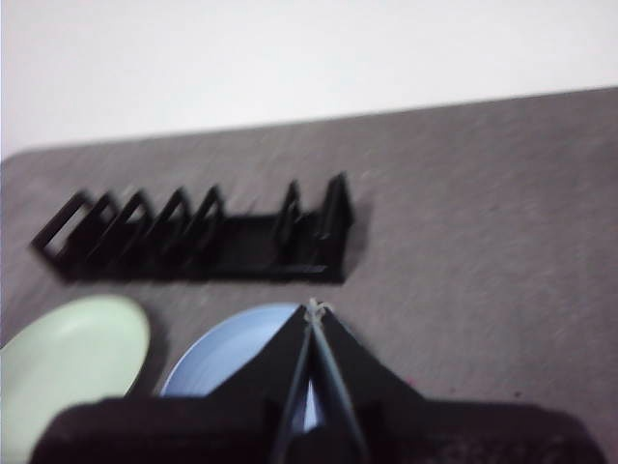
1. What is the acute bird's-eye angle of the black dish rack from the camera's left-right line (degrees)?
12
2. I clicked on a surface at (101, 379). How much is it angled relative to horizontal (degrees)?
2
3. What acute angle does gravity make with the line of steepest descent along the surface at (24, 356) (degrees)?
58
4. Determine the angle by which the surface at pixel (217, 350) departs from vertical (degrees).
38
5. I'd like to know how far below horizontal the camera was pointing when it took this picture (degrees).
41
